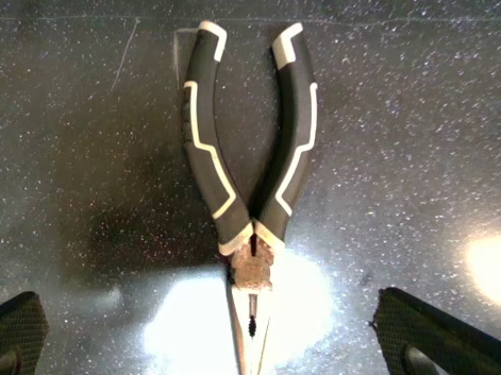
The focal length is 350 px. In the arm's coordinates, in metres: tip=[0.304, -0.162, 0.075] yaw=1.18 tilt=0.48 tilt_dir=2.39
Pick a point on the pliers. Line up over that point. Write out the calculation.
Pliers: at (250, 237)
Where the gripper would land: (186, 262)
Gap right in the image ≈ 0.026 m
Gap up in the image ≈ 0.013 m
Image right, in the arm's axes = (cos(yaw), sin(yaw)) = (cos(1.18), sin(1.18)) = (0.381, 0.925)
Image up, in the arm's axes = (-sin(yaw), cos(yaw)) = (-0.925, 0.381)
Move = gap right × image right + gap up × image up = 0.026 × (0.381, 0.925) + 0.013 × (-0.925, 0.381) = (-0.002, 0.029) m
Target = tip + move = (0.304, -0.162) + (-0.002, 0.029) = (0.302, -0.133) m
Distance to move = √((-0.002)² + 0.029²) = 0.029 m
Lined up to begin with (within 0.02 m)? 0.029 ≥ 0.02, so no
